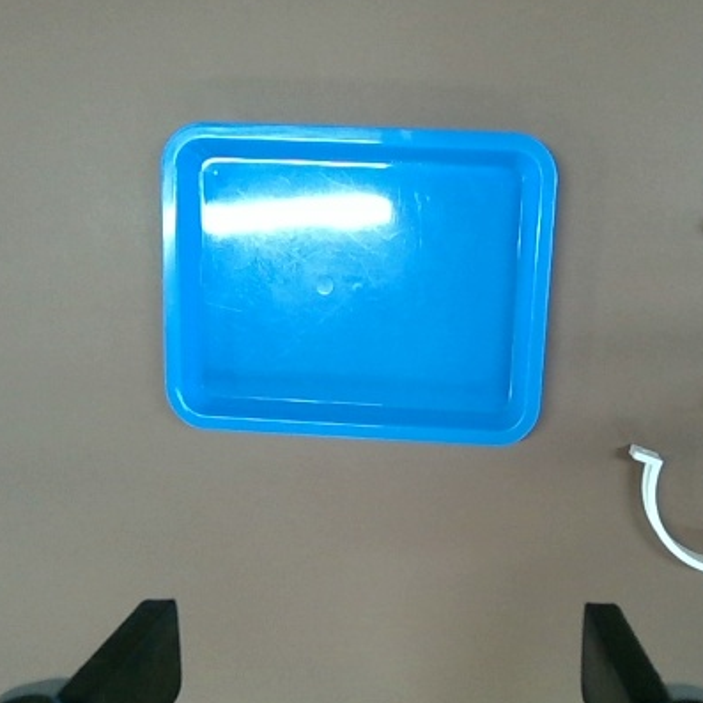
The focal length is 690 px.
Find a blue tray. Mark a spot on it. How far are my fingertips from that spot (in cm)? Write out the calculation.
Where the fingertips would meet: pixel (380, 642), depth ≈ 16.4 cm
Blue tray: pixel (356, 273), depth ≈ 61.4 cm
Forward = object depth - fingertip depth = 61.4 - 16.4 = 45.0 cm
Right of the fingertips ≈ -4.9 cm
Down from the fingertips ≈ -16.0 cm
Straight-line distance = √(forward² + right² + down²) = √(45.0² + (-4.9)² + (-16.0)²) = 48.0 cm
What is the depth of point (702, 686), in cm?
66.9
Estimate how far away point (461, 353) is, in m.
0.62
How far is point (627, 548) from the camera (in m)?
0.65
